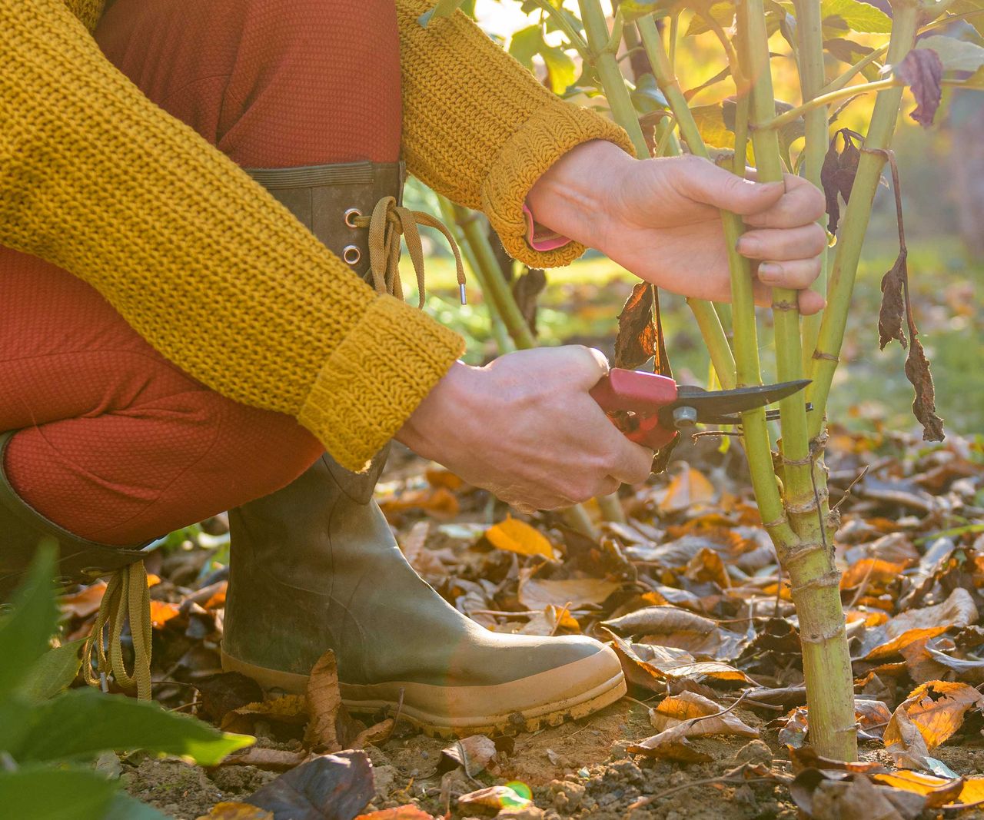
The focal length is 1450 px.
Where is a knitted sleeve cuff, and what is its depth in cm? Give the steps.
Location: (378, 380)
Opposite edges: (325, 446), (427, 317)
Apparent span = sqrt((427 - 325)^2 + (446 - 317)^2) = 164 px
Physical span: about 9.9 cm
Depth = focal length * physical span / apparent span = 1450 * 9.9 / 164 = 87.5 cm
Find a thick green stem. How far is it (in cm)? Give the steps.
Location: (740, 300)
Opposite edges: (649, 17), (791, 540)
Apparent span = sqrt((791 - 649)^2 + (540 - 17)^2) = 542 px
Physical span: about 34.7 cm
Depth = focal length * physical span / apparent span = 1450 * 34.7 / 542 = 92.8 cm
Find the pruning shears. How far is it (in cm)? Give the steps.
Location: (677, 403)
Opposite edges: (600, 405), (807, 405)
Apparent span = 807 - 600 = 207 px
Physical span: about 12.9 cm
Depth = focal length * physical span / apparent span = 1450 * 12.9 / 207 = 90.4 cm
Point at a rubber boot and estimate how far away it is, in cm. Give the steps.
Location: (364, 571)
Opposite edges: (250, 170), (439, 732)
Apparent span = sqrt((439 - 250)^2 + (732 - 170)^2) = 593 px
Physical span: about 46.0 cm
Depth = focal length * physical span / apparent span = 1450 * 46.0 / 593 = 112.5 cm
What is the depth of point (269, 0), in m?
1.010
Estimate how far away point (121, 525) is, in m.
0.991
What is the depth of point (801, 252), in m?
0.905
